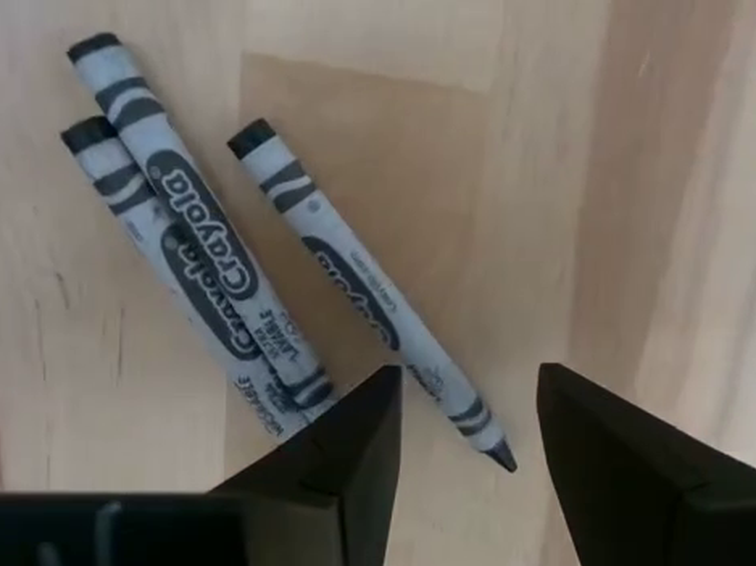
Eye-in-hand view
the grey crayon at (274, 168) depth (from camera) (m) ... 0.093
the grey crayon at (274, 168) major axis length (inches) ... 3.6
